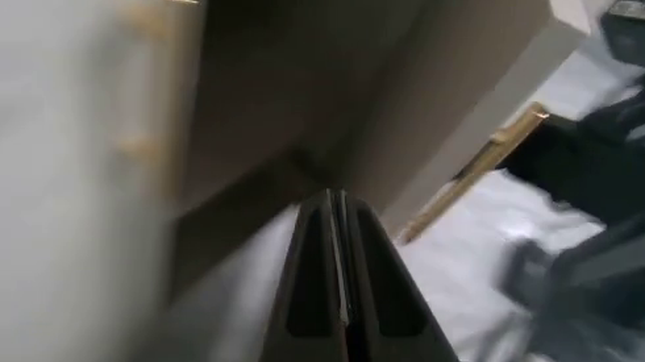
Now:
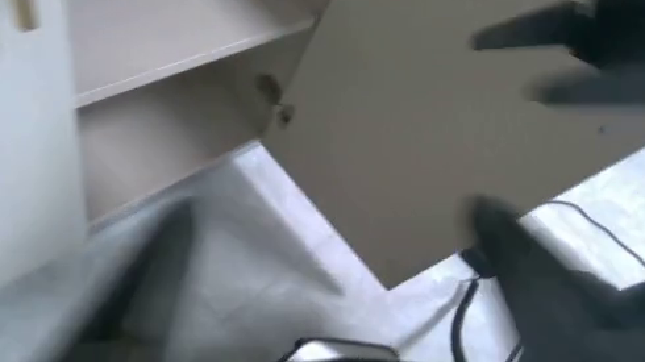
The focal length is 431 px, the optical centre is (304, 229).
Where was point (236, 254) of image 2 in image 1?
[251, 295]
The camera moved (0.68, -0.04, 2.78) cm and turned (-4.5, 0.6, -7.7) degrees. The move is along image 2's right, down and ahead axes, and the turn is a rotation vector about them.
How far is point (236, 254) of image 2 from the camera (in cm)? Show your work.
Same point in image 1: (251, 295)
Lens distortion: small
Corrected for the turn = (251, 295) rotated by (4.5, -0.6, 7.7) degrees = (241, 253)
Shift in x = 241 - 236 = 5 px, too small to triangulate
Depth ≈ 89.8 cm
